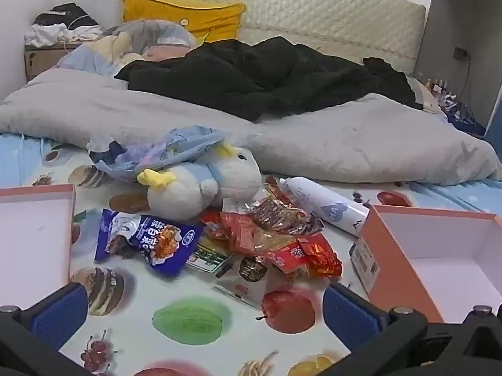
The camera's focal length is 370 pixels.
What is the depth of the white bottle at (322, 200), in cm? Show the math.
True size ≈ 6.0 cm
Edges: (315, 215), (328, 188)
Size in pixels = √((328 − 315)² + (215 − 188)²) = 30 px
Depth = focal length × true size / size in pixels = 370 × 6.0 / 30 = 74.0 cm
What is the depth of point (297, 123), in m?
0.903
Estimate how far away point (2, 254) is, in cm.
52.3
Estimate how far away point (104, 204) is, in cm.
67.4
